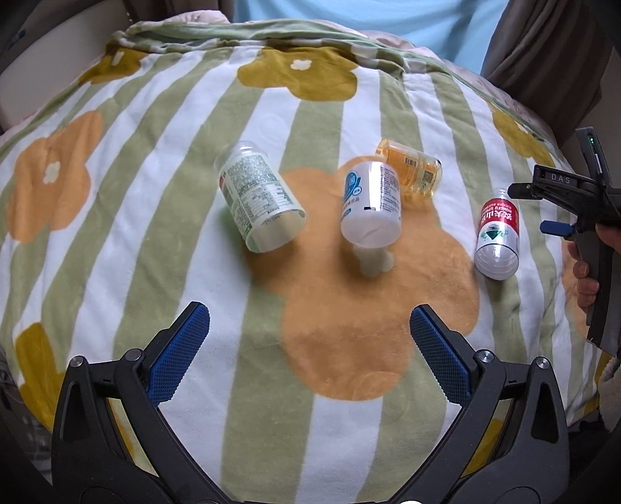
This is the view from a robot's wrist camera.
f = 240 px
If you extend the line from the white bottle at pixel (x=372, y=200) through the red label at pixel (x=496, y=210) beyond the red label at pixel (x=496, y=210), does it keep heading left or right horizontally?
Right
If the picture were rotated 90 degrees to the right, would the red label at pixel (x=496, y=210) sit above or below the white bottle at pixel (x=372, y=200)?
Below
